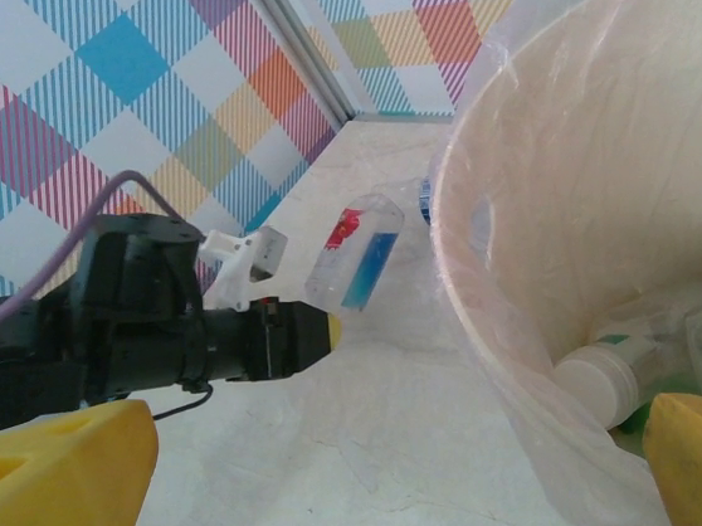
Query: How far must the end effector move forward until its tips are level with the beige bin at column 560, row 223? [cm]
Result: 19.7 cm
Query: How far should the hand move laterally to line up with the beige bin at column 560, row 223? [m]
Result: right 0.097 m
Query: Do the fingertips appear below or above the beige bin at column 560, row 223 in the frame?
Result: below
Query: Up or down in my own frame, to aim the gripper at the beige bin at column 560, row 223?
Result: down
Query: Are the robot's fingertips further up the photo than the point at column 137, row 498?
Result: yes
